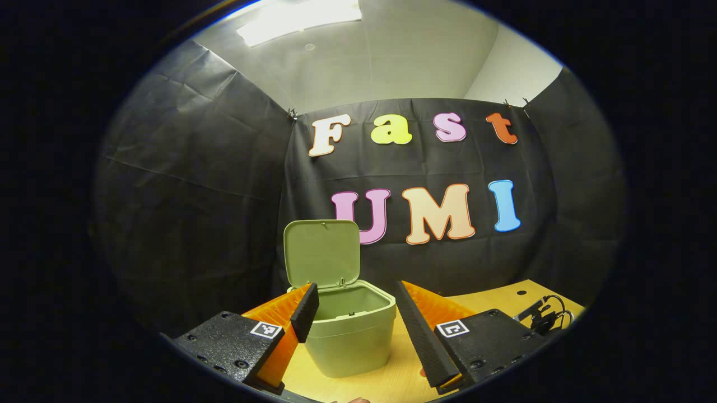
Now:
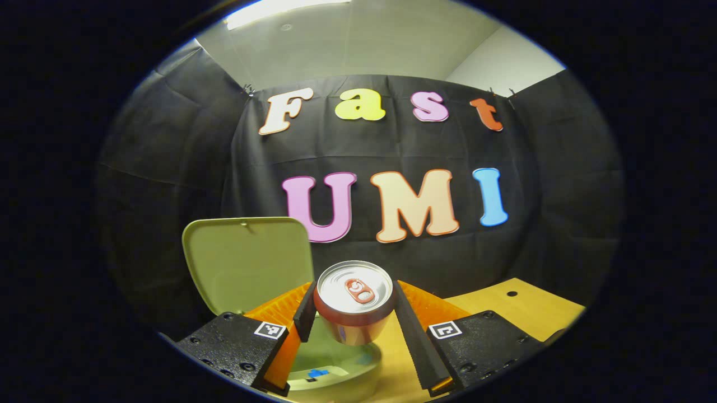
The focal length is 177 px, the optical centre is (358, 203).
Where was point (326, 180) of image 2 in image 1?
[366, 195]
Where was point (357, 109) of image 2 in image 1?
[389, 134]
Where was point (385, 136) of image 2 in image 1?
[413, 157]
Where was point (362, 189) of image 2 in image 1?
[395, 202]
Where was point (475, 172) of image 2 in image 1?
[490, 184]
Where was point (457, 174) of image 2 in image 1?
[474, 187]
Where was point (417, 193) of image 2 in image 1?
[439, 205]
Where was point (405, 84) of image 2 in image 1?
[428, 107]
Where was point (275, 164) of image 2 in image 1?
[324, 181]
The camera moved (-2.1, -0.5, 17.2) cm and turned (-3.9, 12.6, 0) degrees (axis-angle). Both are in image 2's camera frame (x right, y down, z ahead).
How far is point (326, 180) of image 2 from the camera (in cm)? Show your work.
In image 1: (366, 195)
Lens distortion: small
Corrected for the turn = (366, 195) rotated by (3.9, -12.6, 0) degrees = (327, 183)
Shift in y = 183 − 180 = 3 px, too small to triangulate
Depth ≈ 63.9 cm
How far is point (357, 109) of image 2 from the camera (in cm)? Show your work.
In image 1: (389, 134)
Lens distortion: too large to triangulate
Depth ≈ 69.3 cm
